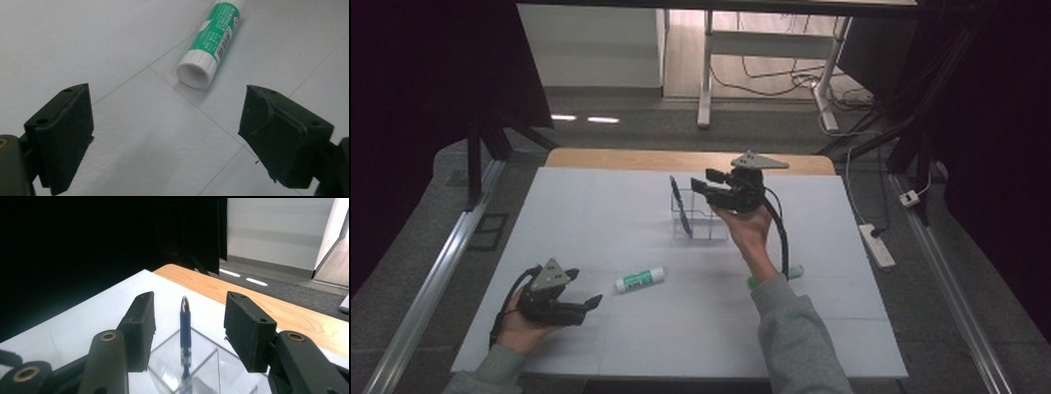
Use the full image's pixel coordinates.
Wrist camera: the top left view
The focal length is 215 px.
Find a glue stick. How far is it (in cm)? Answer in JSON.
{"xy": [210, 41], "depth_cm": 14.8}
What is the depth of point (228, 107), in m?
0.152
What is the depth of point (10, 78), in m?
0.167
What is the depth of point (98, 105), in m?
0.155
